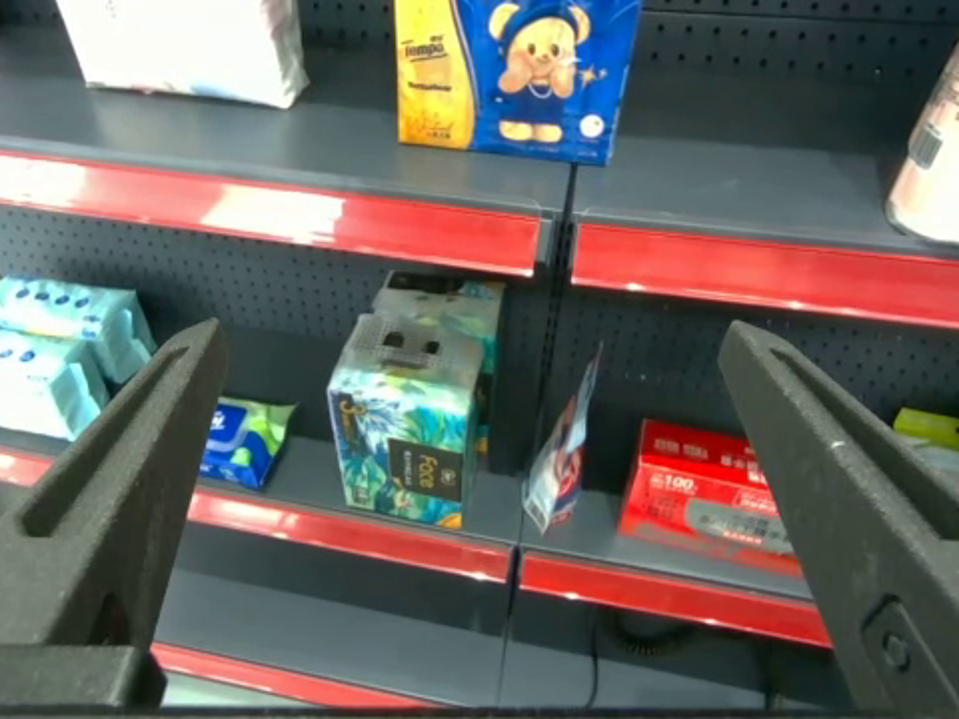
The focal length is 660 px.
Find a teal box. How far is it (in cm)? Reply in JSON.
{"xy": [404, 376], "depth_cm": 61.5}
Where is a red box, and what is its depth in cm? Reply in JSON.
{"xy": [698, 492], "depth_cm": 64.3}
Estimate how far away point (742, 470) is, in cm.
63.9
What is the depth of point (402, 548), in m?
0.71
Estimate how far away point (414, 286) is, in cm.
72.4
